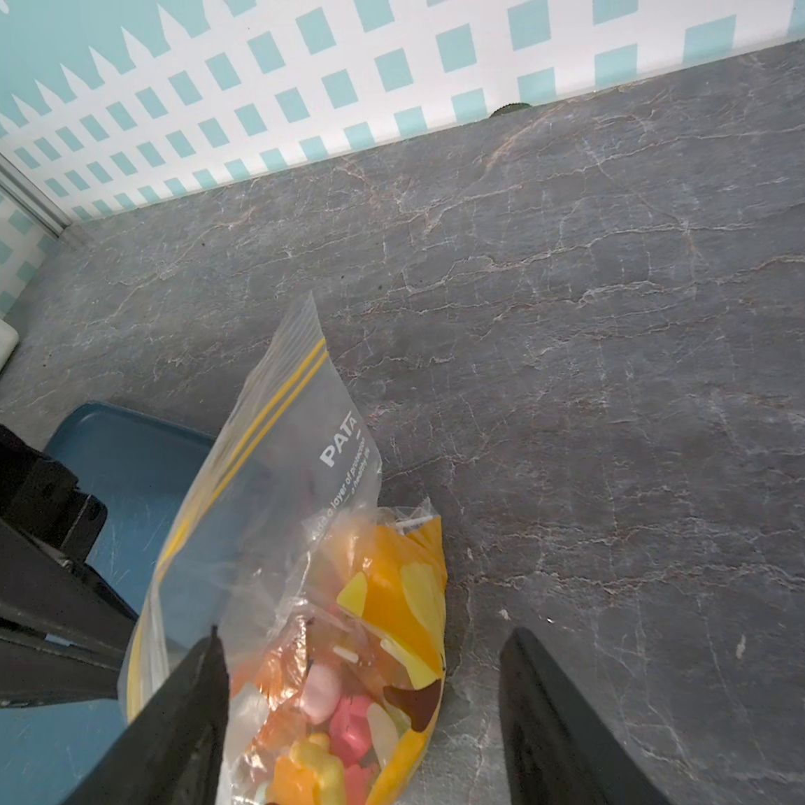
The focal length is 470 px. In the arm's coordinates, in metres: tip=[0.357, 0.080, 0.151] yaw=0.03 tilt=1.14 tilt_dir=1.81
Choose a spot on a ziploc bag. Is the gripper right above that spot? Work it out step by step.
Ziploc bag: at (361, 642)
Spot straight below the gripper: (497, 728)
Error right in the picture: about -0.032 m
Error up in the picture: about 0.022 m
Picture right, in the arm's axes = (cos(yaw), sin(yaw)) = (cos(0.03), sin(0.03)) = (1.000, 0.030)
Picture up, in the arm's axes = (-sin(yaw), cos(yaw)) = (-0.030, 1.000)
Move = error right * picture right + error up * picture up = -0.032 * (1.000, 0.030) + 0.022 * (-0.030, 1.000) = (-0.033, 0.021) m
Goal = tip + move = (0.357, 0.080) + (-0.033, 0.021) = (0.324, 0.101) m
Distance to move = sqrt((-0.033)^2 + 0.021^2) = 0.039 m
Lined up (within 0.02 m)? 0.039 >= 0.02, so no
